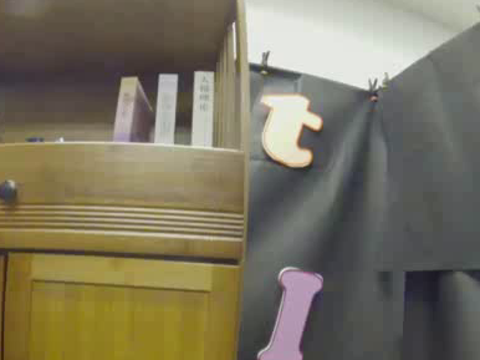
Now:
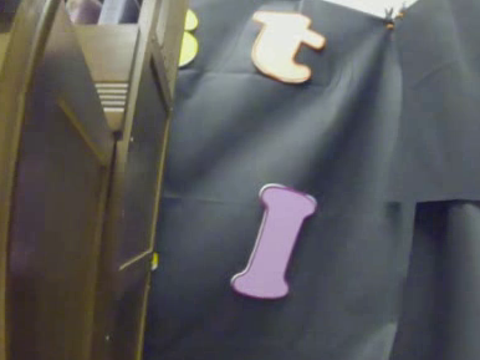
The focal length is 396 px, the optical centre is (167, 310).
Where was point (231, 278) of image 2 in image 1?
[257, 353]
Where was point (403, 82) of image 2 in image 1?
[388, 155]
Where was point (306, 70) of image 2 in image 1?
[308, 153]
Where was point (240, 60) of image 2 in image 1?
[252, 147]
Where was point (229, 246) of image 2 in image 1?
[252, 325]
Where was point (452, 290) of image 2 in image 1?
[446, 344]
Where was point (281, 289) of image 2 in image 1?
[297, 359]
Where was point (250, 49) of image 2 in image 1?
[260, 135]
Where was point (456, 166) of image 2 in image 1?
[444, 238]
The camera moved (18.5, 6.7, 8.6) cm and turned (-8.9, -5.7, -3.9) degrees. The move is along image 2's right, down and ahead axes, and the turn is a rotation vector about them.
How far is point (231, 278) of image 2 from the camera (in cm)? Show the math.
Same point in image 1: (257, 353)
Lens distortion: too large to triangulate
Estimated depth ~ 94.7 cm
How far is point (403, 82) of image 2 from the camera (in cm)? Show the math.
Same point in image 1: (388, 155)
Lens distortion: too large to triangulate
Estimated depth ~ 77.1 cm
